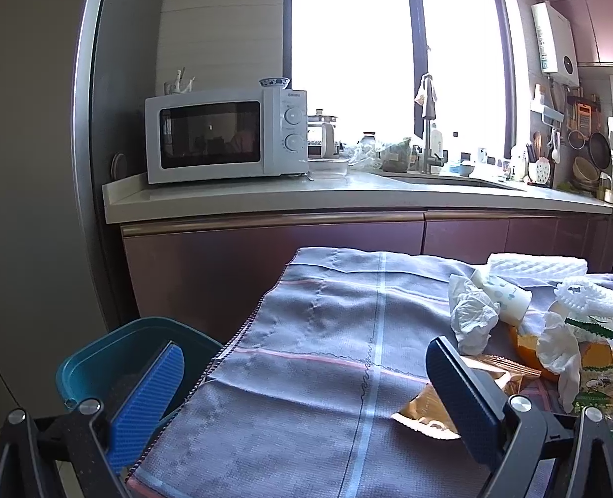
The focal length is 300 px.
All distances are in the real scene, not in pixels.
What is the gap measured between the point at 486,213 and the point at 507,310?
2.000ft

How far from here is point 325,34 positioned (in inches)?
44.89

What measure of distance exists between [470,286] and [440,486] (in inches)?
8.73

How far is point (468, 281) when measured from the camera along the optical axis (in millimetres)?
308

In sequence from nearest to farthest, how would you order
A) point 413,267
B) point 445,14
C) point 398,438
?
point 398,438 → point 413,267 → point 445,14

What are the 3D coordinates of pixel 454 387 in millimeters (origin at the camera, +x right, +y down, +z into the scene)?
(50, 46, 86)

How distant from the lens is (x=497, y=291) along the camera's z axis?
0.934ft

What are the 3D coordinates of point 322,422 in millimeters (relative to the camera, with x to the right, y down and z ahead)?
(12, 121, 188)

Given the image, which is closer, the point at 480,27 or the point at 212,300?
the point at 212,300

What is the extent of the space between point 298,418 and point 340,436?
0.108 ft

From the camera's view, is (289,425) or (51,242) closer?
(289,425)

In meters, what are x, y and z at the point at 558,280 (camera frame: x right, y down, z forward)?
(0.270, 0.031, 0.240)

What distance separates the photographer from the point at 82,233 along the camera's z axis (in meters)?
0.472

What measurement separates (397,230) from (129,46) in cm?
90.4

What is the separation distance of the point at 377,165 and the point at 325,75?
48.4 centimetres

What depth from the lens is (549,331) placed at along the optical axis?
20.2 centimetres

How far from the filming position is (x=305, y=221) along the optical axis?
0.653 meters

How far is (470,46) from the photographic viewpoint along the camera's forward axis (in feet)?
4.188

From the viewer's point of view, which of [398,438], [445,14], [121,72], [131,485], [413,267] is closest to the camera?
[131,485]

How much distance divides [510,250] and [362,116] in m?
0.867

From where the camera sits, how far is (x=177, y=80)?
0.804 meters

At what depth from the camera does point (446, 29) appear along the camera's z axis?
3.995ft

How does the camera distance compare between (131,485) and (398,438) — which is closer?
(131,485)
